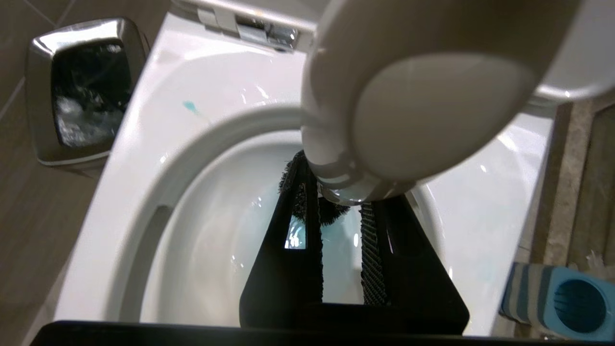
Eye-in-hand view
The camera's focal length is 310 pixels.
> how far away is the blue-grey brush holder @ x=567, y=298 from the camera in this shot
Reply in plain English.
Measured from the camera, the blue-grey brush holder @ x=567, y=298 is 19.2 inches away.
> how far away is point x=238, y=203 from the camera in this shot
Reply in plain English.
Measured from the camera, point x=238, y=203 is 15.8 inches away.
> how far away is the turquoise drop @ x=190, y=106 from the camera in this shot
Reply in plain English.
Measured from the camera, the turquoise drop @ x=190, y=106 is 11.9 inches away.
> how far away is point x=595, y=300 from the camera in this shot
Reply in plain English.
Measured from the camera, point x=595, y=300 is 19.0 inches away.
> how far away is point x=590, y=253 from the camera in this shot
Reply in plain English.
Measured from the camera, point x=590, y=253 is 22.5 inches away.
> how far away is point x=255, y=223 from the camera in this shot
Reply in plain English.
Measured from the camera, point x=255, y=223 is 16.6 inches away.
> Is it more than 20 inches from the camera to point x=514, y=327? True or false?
True.
